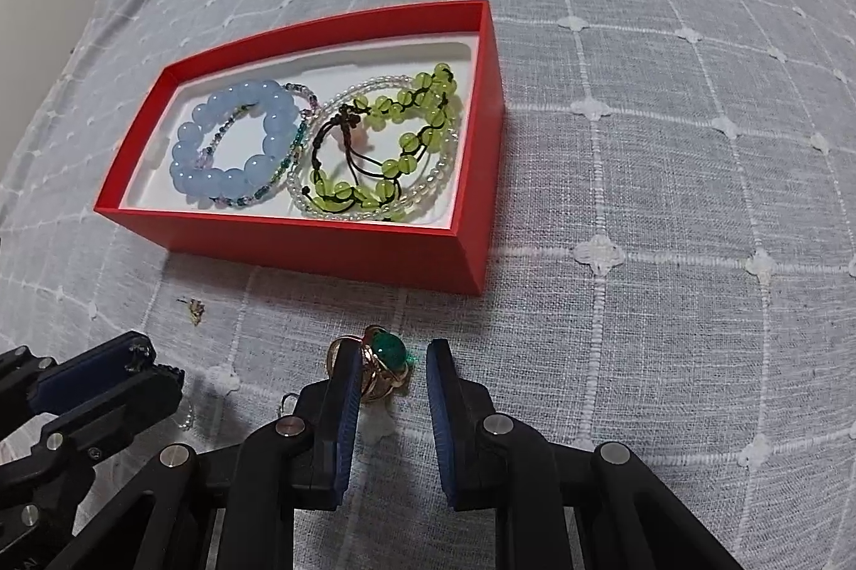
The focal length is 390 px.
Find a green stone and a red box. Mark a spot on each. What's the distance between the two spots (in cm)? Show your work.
Green stone: at (388, 349), depth ≈ 12.5 cm
Red box: at (440, 258), depth ≈ 10.6 cm
Gap across the image ≈ 3.4 cm
Depth gap = 12.5 − 10.6 = 1.9 cm
Total distance = √(gap across the image² + depth gap²) = √(3.4² + 1.9²) = 3.9 cm
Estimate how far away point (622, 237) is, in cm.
12.7
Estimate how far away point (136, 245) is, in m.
0.20
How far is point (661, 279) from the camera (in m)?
0.12
